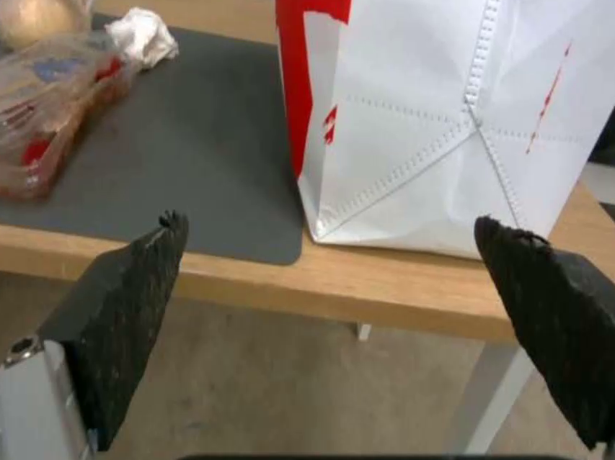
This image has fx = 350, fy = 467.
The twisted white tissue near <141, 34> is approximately 6.7 centimeters in width.
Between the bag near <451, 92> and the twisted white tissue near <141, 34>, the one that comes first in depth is the bag.
